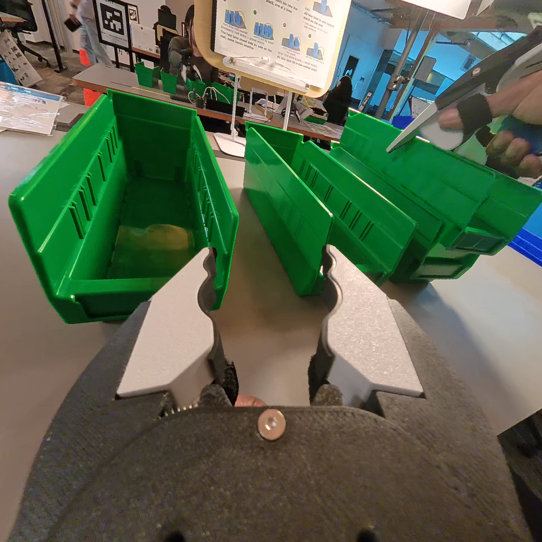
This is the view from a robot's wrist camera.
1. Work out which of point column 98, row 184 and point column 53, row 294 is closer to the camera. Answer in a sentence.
Pretty sure it's point column 53, row 294.
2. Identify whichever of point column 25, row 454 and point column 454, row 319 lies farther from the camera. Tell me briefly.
Point column 454, row 319, by depth.
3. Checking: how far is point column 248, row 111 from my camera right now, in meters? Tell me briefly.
Close to 1.709 m.
